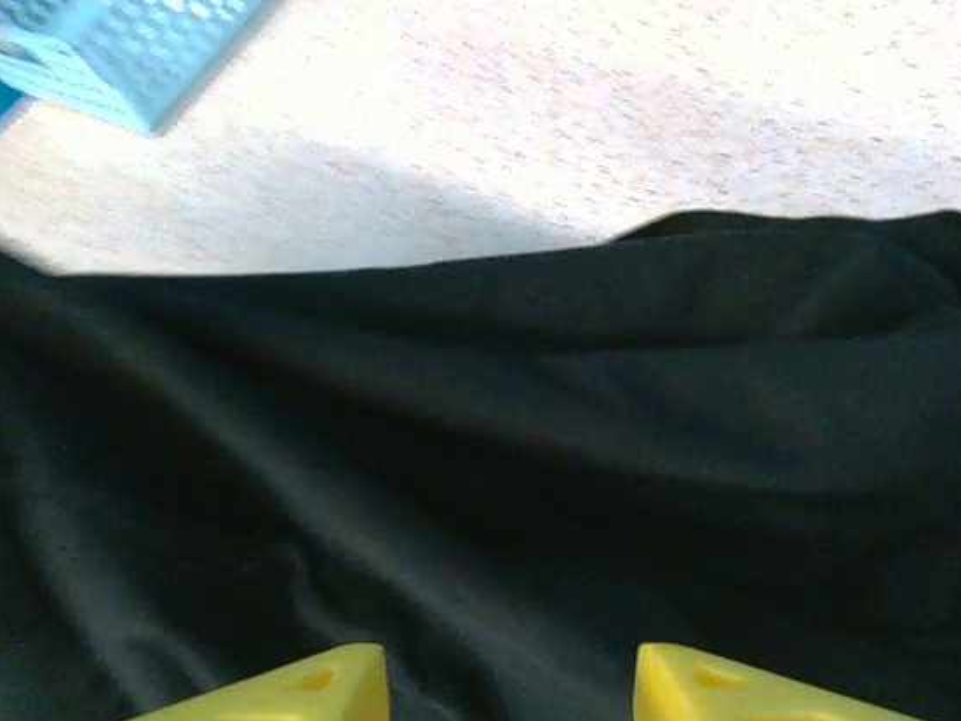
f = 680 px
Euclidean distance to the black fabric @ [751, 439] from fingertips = 15.9 centimetres
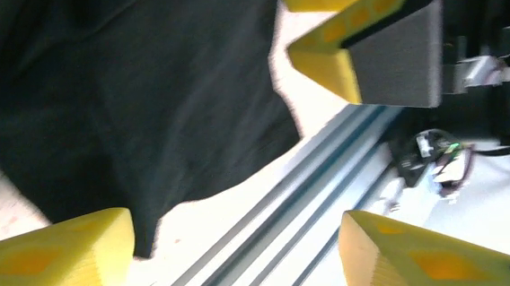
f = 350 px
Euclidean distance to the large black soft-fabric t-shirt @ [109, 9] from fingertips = 11.8 centimetres
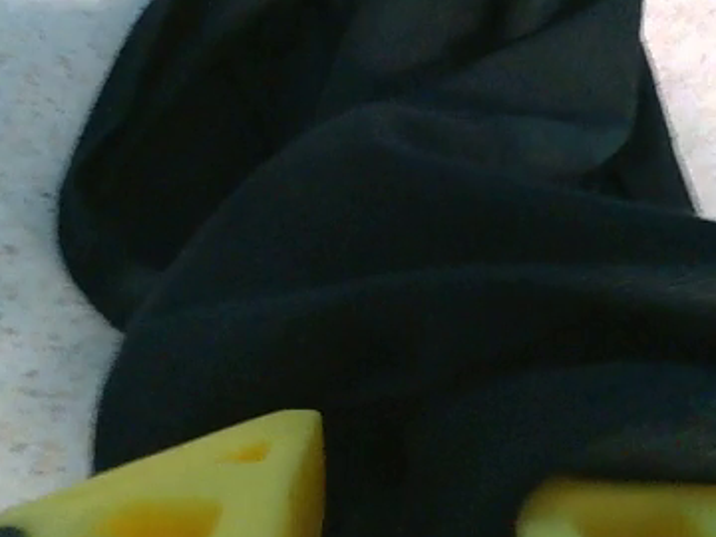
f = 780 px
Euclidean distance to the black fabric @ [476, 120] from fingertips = 17.3 centimetres
